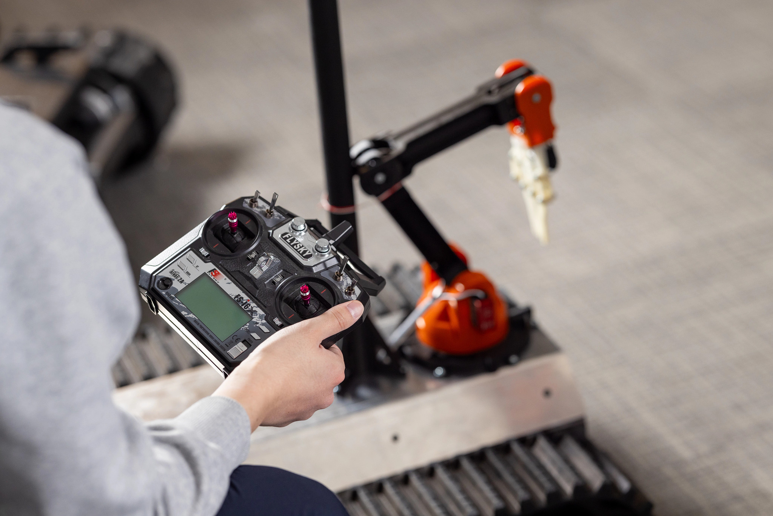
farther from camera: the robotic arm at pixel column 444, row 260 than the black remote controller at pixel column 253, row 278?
yes

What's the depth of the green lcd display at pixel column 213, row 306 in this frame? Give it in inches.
approx. 41.6in

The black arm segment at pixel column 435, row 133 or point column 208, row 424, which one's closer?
point column 208, row 424

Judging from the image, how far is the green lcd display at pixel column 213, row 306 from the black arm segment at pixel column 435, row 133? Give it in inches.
approx. 14.3in

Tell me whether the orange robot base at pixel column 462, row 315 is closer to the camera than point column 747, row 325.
yes

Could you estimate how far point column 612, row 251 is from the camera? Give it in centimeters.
approx. 184.9cm

